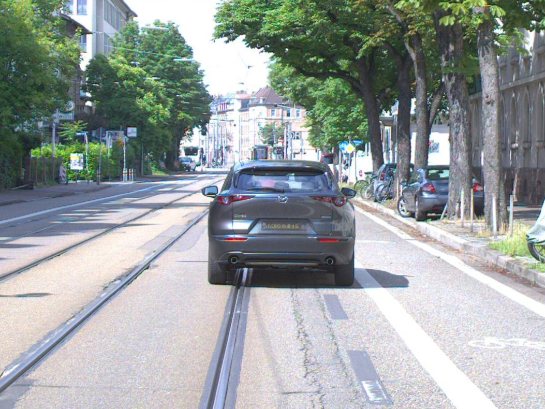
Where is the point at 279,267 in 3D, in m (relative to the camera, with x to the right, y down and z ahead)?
(0.08, 0.74, 20.78)

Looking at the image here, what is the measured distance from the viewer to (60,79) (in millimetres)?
74055

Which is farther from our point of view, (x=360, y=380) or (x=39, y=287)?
(x=39, y=287)

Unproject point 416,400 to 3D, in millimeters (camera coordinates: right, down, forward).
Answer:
(931, 1258, 11465)

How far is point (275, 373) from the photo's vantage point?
1295cm

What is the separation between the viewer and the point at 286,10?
6881 centimetres

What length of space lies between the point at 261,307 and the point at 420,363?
16.4 feet

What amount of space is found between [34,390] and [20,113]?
198ft

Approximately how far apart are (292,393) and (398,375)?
1.35 metres

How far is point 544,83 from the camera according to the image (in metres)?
59.1

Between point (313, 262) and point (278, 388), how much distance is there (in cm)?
848

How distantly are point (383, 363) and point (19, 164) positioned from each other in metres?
65.0

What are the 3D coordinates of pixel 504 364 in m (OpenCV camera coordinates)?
(1.81, 1.24, 13.87)

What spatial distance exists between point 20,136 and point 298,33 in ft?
40.3

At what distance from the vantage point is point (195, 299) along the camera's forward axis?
1945 cm

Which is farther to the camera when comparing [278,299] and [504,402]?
[278,299]

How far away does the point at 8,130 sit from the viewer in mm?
71226

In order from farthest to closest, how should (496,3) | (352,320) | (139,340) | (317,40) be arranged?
(317,40) > (496,3) > (352,320) > (139,340)

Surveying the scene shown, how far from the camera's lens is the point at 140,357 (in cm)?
1366

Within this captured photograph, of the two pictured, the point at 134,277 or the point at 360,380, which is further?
the point at 134,277

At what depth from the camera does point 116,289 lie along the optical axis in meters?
21.0

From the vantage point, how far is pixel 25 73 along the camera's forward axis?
7347 cm

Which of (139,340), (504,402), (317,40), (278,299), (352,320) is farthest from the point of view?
(317,40)
